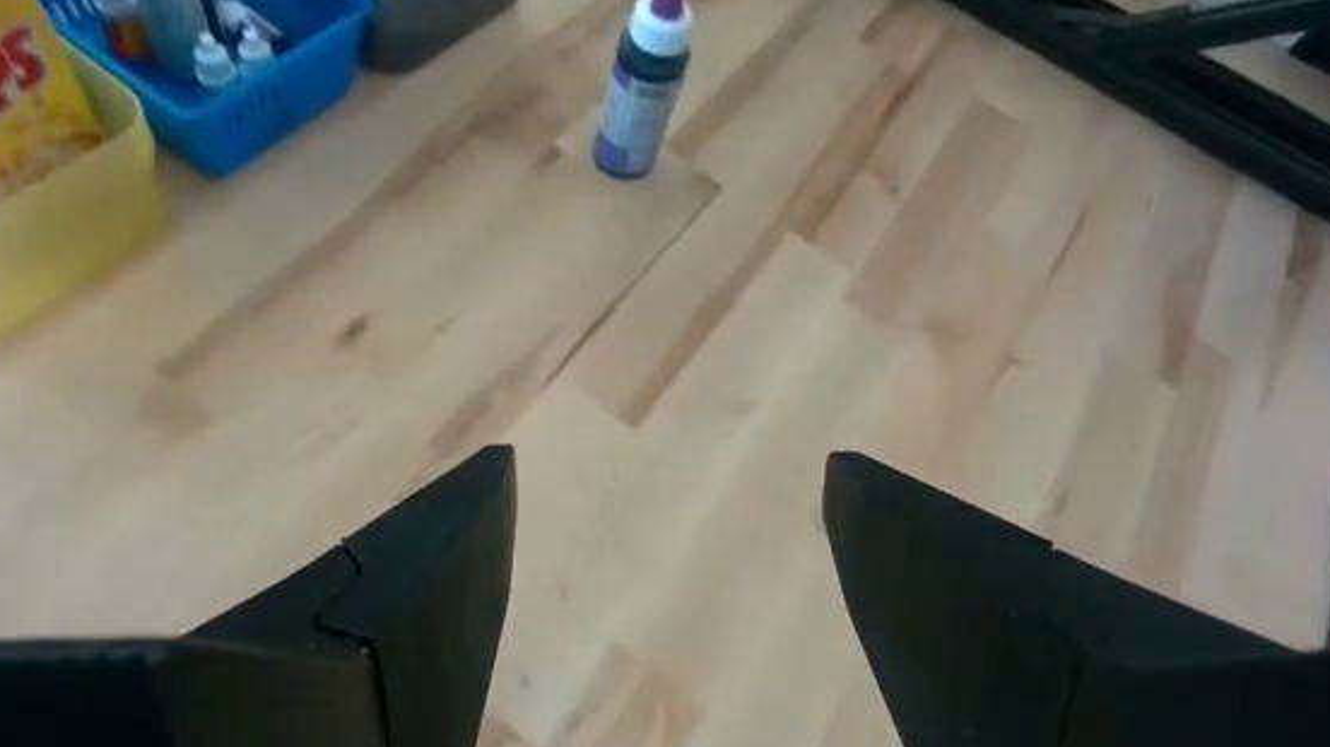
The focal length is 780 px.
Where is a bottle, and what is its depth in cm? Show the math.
Pixel: (656, 39)
Opposite edges: (618, 60), (683, 76)
Size in pixels = √((683 - 618)² + (76 - 60)²) = 67 px
Actual size ≈ 3.2 cm
Depth = focal length · actual size / size in pixels = 780 · 3.2 / 67 = 37.3 cm
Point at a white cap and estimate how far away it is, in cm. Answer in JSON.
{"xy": [213, 59], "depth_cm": 36.1}
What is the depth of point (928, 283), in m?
0.431
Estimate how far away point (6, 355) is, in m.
0.319
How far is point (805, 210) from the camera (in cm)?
44.1
